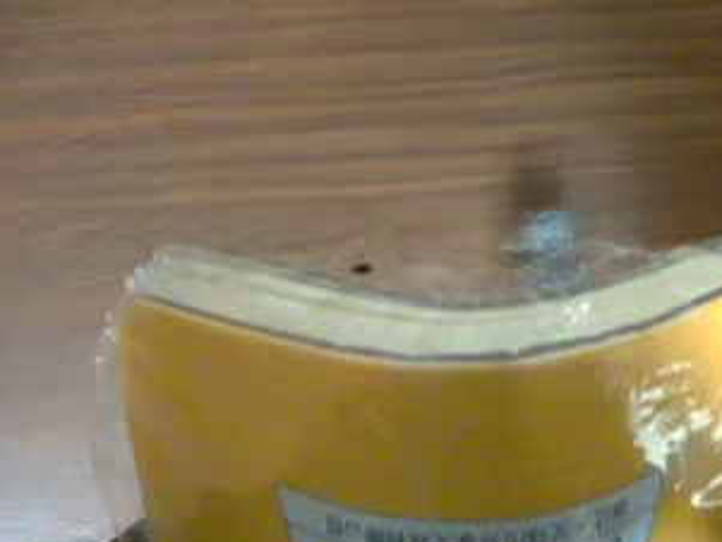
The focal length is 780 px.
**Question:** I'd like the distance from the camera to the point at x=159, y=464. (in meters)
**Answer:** 0.076 m

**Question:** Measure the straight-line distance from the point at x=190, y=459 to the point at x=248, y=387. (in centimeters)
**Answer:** 1.0 cm

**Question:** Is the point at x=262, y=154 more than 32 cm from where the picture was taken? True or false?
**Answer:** false

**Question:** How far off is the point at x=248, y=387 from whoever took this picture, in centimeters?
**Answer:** 6.9 cm

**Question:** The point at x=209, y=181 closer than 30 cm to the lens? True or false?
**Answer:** true

